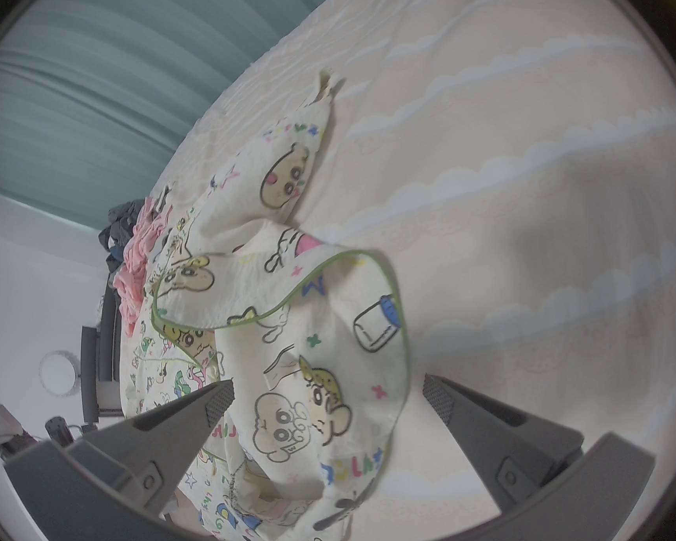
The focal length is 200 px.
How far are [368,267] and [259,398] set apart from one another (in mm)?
106

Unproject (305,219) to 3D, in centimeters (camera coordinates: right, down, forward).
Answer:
(-2.4, -3.8, 14.9)

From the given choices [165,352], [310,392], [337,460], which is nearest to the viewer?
[337,460]

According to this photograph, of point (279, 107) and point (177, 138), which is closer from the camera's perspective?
point (279, 107)

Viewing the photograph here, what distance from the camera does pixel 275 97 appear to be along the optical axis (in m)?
0.27

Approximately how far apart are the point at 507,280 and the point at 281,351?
130mm

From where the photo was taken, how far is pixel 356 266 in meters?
0.12

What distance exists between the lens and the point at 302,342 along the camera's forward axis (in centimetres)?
11.0

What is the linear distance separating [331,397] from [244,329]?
7.5 centimetres

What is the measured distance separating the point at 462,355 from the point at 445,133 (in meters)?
0.13

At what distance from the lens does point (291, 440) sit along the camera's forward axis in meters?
0.10

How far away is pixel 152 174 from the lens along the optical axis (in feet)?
3.89

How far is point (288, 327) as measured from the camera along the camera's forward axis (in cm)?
12.6

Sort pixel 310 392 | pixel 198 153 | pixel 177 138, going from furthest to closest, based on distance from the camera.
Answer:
pixel 177 138
pixel 198 153
pixel 310 392

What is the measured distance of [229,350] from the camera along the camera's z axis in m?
0.11

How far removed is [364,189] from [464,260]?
0.246 feet

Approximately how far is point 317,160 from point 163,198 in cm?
69.4

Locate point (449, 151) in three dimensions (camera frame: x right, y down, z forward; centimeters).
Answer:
(6.6, -7.0, 10.2)

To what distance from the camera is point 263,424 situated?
101 millimetres

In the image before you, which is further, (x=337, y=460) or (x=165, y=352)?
(x=165, y=352)

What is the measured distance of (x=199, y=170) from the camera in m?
0.37

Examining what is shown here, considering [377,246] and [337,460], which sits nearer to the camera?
[337,460]

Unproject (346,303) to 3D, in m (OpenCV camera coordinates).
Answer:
(0.005, 0.019, 0.118)
